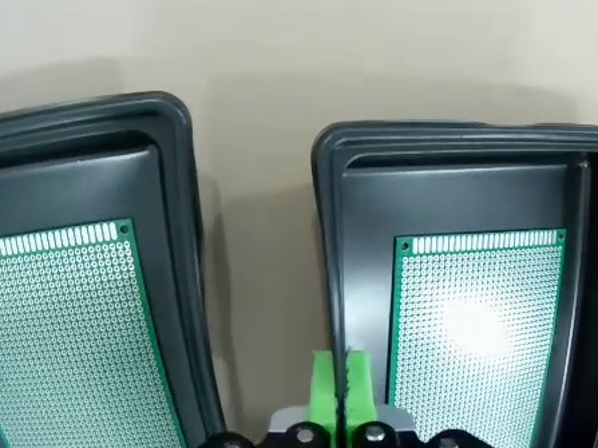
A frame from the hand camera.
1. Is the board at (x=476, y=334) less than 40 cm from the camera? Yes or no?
Yes
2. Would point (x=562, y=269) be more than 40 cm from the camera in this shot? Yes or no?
No
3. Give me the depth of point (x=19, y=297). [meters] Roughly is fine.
I'd say 0.15 m.
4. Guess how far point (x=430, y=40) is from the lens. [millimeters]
Point (x=430, y=40) sits about 159 mm away.
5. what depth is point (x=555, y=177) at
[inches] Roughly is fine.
Depth: 6 in.
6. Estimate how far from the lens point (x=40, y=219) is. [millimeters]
Approximately 146 mm.
